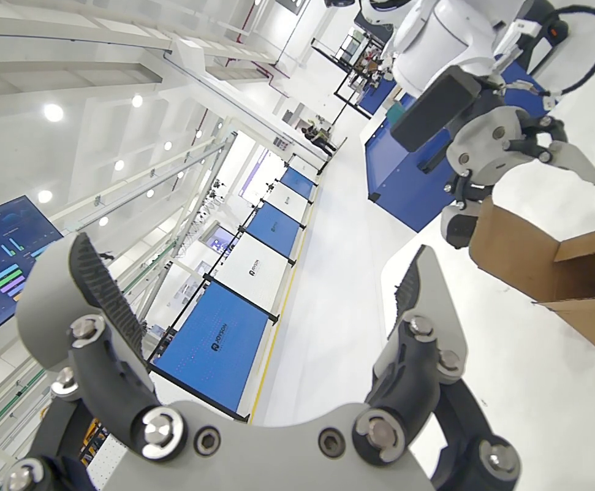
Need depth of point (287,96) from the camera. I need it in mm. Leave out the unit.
7758
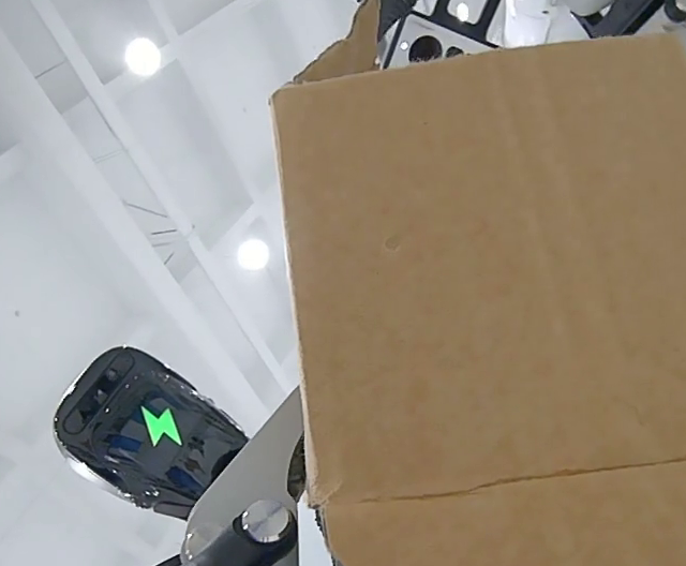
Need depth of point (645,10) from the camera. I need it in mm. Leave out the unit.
213
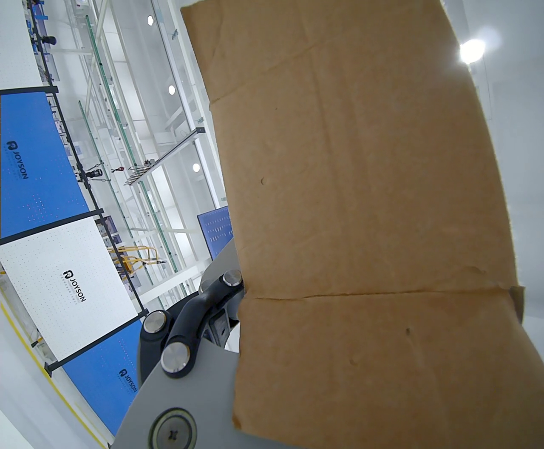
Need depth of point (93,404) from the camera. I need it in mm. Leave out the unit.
2261
